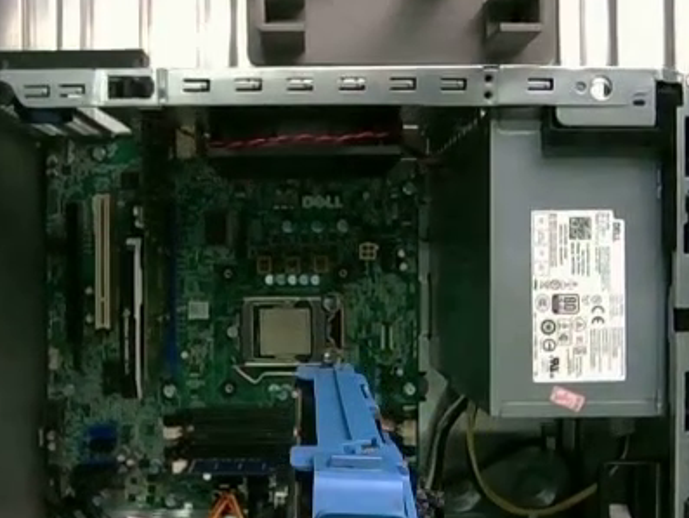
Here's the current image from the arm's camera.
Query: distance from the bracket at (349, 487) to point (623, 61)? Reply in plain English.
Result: The 3D distance between the bracket at (349, 487) and point (623, 61) comes to 43.2 cm.
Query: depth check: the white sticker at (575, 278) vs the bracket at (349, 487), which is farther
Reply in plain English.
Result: Comparing how far the white sticker at (575, 278) and the bracket at (349, 487) are from the camera, the farther is the white sticker.
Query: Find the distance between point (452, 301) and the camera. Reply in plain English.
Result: Point (452, 301) is at a depth of 40.0 cm.
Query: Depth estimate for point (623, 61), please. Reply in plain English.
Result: Point (623, 61) lies at roughly 47.7 cm from the camera.
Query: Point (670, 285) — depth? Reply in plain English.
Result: Relative to the camera, point (670, 285) sits at a depth of 31.2 cm.
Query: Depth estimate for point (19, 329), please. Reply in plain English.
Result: From the viewpoint of this photo, point (19, 329) is 38.8 cm away.
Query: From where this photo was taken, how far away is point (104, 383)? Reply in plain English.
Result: Point (104, 383) is at a depth of 43.7 cm.
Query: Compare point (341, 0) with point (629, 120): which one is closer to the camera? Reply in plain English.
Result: In this photo, of point (341, 0) and point (629, 120), the one closer to the camera is point (629, 120).
